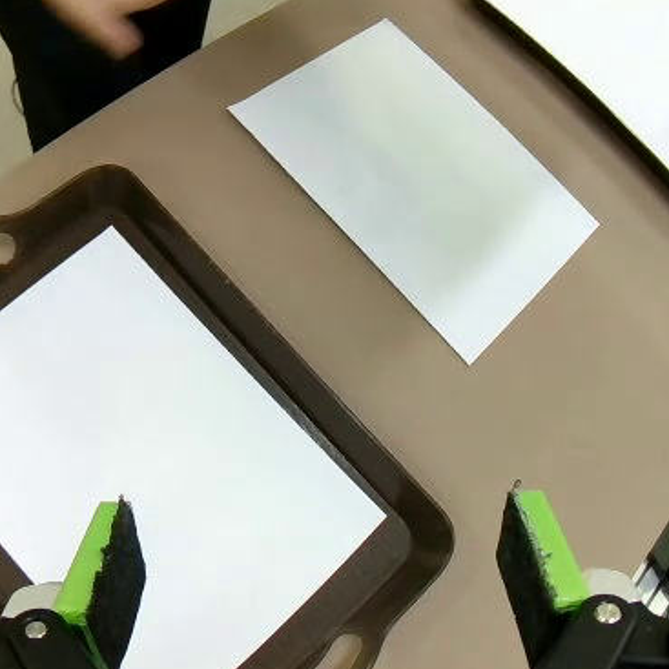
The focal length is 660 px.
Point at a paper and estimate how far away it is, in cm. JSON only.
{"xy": [423, 179], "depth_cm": 56.2}
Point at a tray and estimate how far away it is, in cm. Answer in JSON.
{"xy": [363, 598], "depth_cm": 42.8}
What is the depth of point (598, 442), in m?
0.509
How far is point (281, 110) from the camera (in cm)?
55.9
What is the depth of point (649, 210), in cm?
61.0
